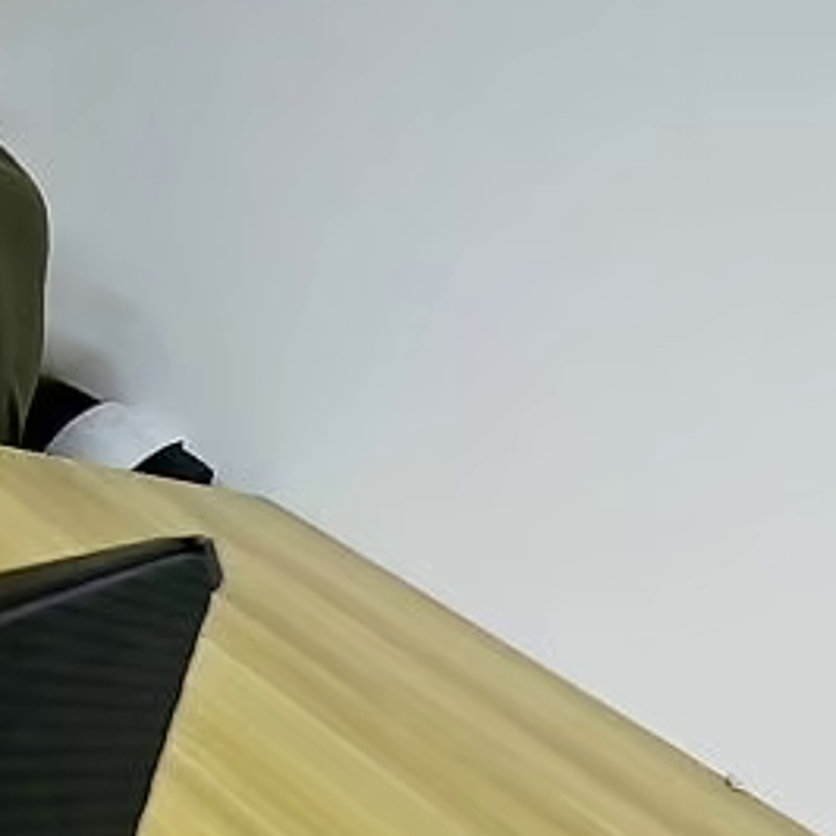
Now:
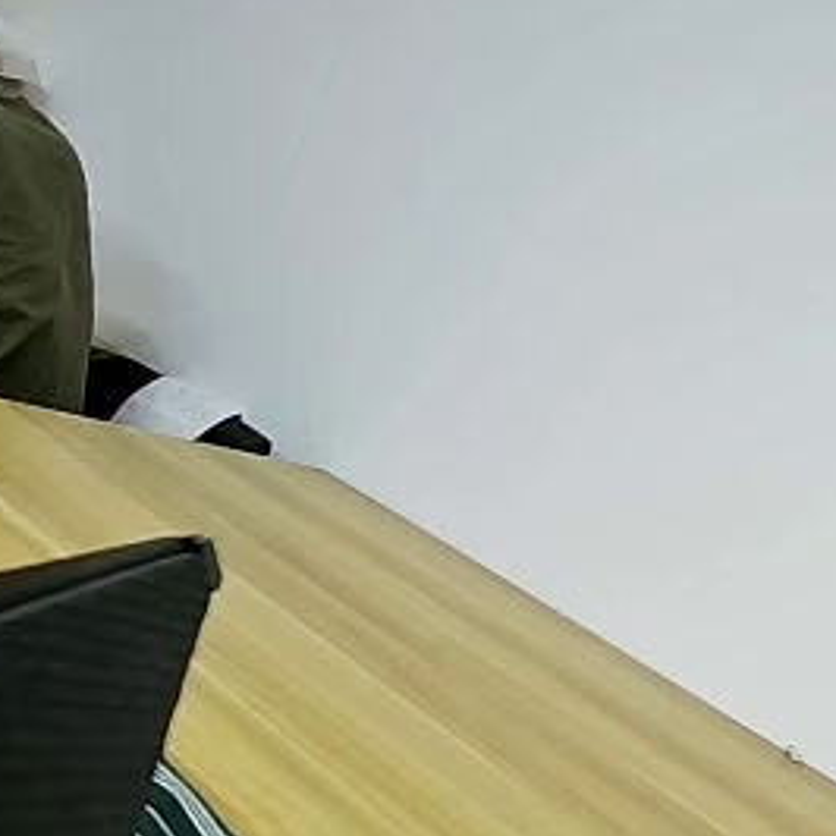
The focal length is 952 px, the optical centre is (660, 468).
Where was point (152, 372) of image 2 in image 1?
[91, 399]
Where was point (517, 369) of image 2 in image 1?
[462, 399]
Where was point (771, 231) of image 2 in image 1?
[711, 267]
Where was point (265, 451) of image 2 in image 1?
[206, 479]
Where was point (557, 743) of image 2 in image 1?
[497, 779]
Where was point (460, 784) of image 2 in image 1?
[396, 825]
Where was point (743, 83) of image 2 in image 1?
[684, 122]
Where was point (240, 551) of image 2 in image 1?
hidden
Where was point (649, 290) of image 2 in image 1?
[592, 323]
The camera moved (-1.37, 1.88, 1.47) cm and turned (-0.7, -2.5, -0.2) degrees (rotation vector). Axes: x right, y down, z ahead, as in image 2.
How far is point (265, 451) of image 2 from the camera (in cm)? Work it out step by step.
Match in image 1: (206, 479)
Lens distortion: small
Corrected for the turn = (206, 479) rotated by (0.7, 2.5, 0.2) degrees = (256, 466)
Shift in y = 466 - 451 = 15 px
Pixels from centre = 466 - 468 = -2 px
Depth = (focal length · move down - pixels from centre · move ahead) / shift = (952 · 1.88 - (-2) · 1.47) / 15 = (1789.76 - (-2.94)) / 15 = 1792.7 / 15 = 119.5 cm
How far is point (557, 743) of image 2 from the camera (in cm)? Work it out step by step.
Match in image 1: (497, 779)
Lens distortion: small
Corrected for the turn = (497, 779) rotated by (0.7, 2.5, 0.2) degrees = (539, 764)
Shift in y = 764 - 743 = 21 px
Pixels from centre = 764 - 468 = 296 px
Depth = (focal length · move down - pixels from centre · move ahead) / shift = (952 · 1.88 - 296 · 1.47) / 21 = (1789.76 - 435.12) / 21 = 1354.64 / 21 = 64.5 cm
